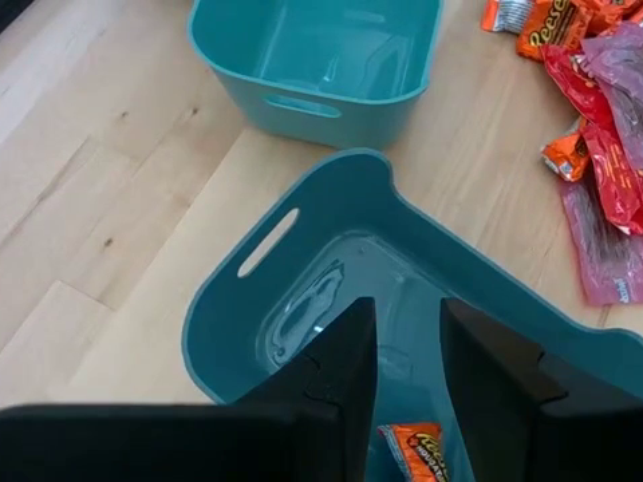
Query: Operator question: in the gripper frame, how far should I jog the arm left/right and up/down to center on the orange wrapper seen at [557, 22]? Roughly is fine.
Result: Right by 133 mm, up by 103 mm.
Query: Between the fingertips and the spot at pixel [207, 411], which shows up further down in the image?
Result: The spot at pixel [207, 411].
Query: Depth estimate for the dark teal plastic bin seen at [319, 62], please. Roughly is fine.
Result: 334 mm.
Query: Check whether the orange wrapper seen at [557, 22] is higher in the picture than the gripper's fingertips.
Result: Yes.
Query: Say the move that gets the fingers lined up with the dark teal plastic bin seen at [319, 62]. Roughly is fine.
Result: Left by 50 mm, up by 74 mm.
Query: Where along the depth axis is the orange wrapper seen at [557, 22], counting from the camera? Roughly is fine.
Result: 330 mm.
